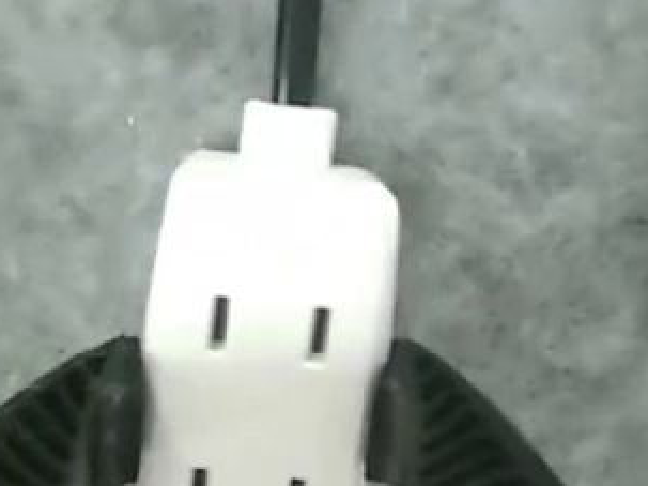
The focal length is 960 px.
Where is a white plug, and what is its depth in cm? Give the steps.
Position in the image: (266, 339)
Edge pixels: (147, 318), (387, 347)
Apparent size = √((387 - 147)² + (347 - 318)²) = 242 px
True size ≈ 3.0 cm
Depth = focal length · true size / apparent size = 960 · 3.0 / 242 = 11.9 cm
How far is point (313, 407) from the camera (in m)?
0.118
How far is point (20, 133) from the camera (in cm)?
12.6
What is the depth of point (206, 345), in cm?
11.8
